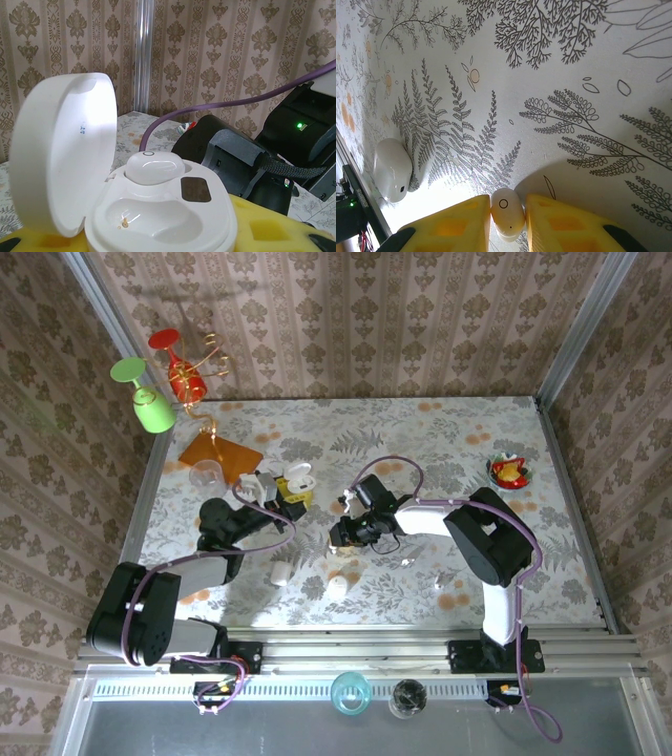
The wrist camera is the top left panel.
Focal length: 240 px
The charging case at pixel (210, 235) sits 5.4 centimeters from the camera.
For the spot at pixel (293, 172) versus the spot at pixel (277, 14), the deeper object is the spot at pixel (277, 14).
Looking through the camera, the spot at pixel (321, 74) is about 24.0 centimeters away.
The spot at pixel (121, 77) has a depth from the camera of 83.1 centimeters.
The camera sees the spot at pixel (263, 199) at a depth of 22.2 centimeters.
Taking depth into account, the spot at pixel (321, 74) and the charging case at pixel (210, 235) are 24.4 centimeters apart.
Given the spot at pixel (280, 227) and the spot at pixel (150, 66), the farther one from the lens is the spot at pixel (150, 66).
